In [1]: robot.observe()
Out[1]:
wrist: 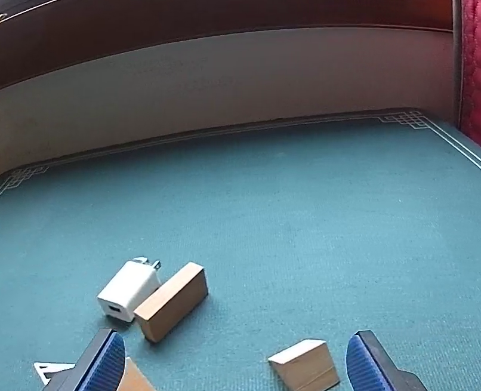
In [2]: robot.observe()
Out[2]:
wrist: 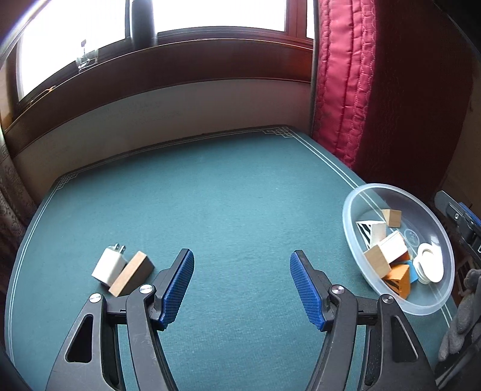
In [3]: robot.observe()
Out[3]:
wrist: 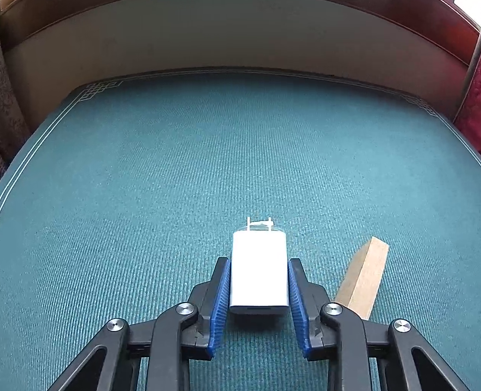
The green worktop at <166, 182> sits 18 cm from the camera.
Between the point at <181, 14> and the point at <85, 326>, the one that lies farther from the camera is the point at <181, 14>.
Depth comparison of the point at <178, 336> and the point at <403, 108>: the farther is the point at <403, 108>.
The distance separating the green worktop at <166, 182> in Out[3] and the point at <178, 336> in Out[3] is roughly 14 cm.
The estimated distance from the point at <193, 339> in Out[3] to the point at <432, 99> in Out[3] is 65 cm.
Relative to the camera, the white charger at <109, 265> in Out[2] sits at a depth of 17 cm.
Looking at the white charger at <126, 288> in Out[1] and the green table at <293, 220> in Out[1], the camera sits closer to the white charger.
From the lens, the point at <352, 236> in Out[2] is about 18 cm away.
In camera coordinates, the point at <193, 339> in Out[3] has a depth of 7 cm.
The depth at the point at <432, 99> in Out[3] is 39 cm.
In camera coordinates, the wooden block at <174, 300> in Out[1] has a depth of 24 cm.
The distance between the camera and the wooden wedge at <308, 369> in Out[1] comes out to 19 cm.
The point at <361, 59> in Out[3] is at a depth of 35 cm.
